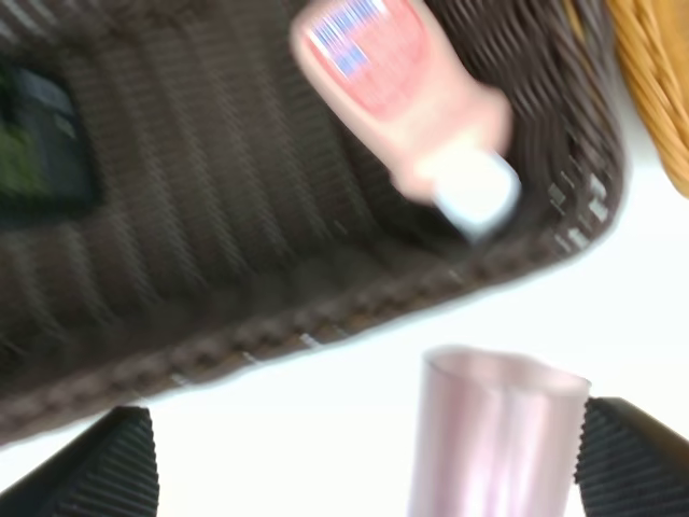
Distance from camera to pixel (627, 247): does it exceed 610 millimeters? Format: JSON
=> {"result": false}
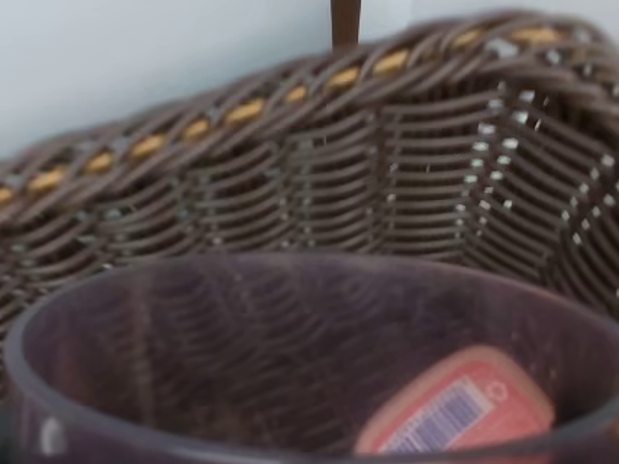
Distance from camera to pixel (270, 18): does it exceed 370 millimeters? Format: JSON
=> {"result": false}
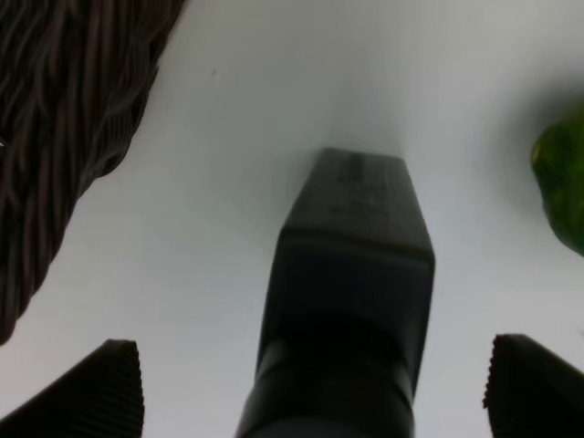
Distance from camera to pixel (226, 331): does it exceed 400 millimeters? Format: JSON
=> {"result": false}
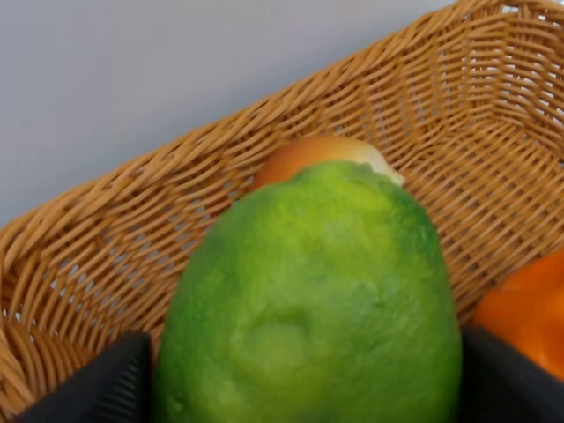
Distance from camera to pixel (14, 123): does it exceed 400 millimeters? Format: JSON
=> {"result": false}
